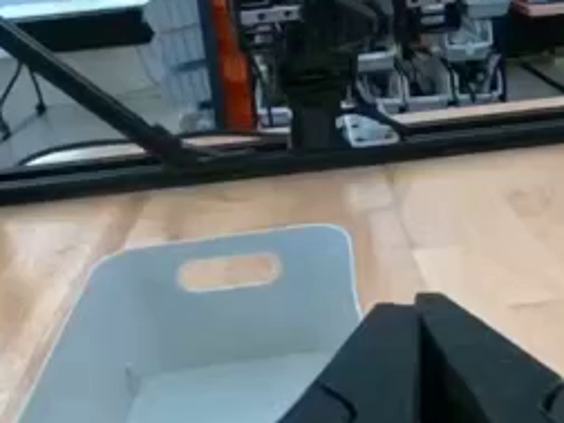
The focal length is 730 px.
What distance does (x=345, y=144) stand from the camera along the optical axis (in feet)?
2.46

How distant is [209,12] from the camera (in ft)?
8.54

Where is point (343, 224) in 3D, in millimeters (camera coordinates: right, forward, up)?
(53, 611, -11)

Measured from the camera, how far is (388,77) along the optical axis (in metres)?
2.20

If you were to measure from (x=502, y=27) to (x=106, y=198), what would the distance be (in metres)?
1.89

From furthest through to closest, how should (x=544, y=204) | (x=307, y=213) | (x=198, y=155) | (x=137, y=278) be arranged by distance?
1. (x=198, y=155)
2. (x=307, y=213)
3. (x=544, y=204)
4. (x=137, y=278)

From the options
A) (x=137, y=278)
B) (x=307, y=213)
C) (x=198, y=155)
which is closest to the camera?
(x=137, y=278)

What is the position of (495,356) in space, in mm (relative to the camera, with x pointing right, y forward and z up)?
(24, 80, -16)

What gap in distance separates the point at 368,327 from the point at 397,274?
0.43 metres

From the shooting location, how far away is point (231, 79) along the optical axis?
105.22 inches

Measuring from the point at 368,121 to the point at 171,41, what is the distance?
2.14 m

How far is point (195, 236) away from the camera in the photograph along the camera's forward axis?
0.63 meters

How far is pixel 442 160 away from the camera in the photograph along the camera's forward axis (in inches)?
28.75

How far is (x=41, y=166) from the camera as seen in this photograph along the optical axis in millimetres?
811

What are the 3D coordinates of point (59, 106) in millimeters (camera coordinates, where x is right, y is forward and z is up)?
(-1452, 4904, 694)

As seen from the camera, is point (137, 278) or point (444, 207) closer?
point (137, 278)

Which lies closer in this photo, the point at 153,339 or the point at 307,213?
the point at 153,339

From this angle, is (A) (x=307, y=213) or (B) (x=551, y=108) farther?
(B) (x=551, y=108)

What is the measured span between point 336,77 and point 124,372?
1.330ft

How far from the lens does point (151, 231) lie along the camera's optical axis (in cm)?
65.2

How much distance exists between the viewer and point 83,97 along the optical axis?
72.4 cm

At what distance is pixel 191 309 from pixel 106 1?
4.65m

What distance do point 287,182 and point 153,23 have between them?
2239mm
